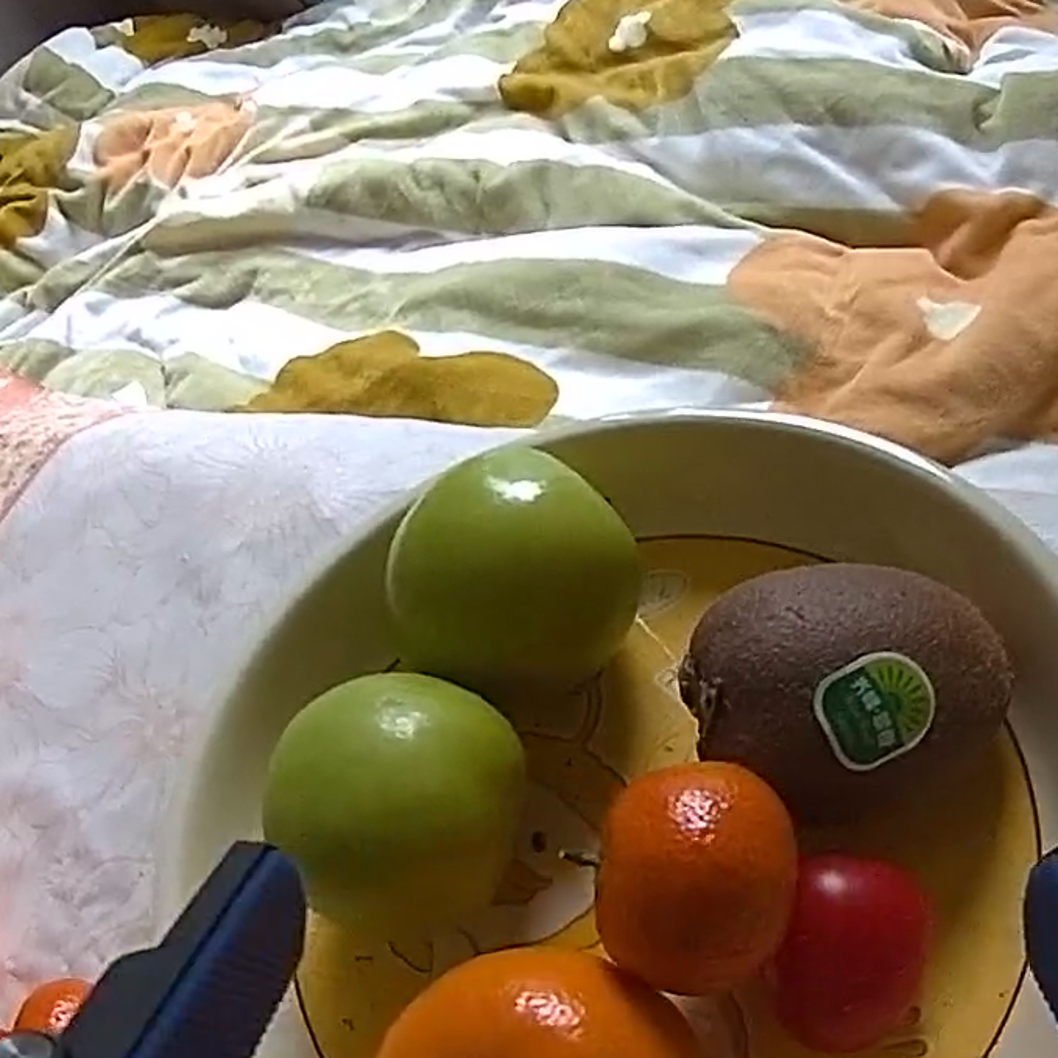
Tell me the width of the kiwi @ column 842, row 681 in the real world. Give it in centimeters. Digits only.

5.8

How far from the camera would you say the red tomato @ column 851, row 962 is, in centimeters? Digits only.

14.8

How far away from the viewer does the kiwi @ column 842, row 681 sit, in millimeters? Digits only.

160

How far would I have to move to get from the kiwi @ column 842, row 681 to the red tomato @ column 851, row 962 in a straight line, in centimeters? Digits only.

4.8

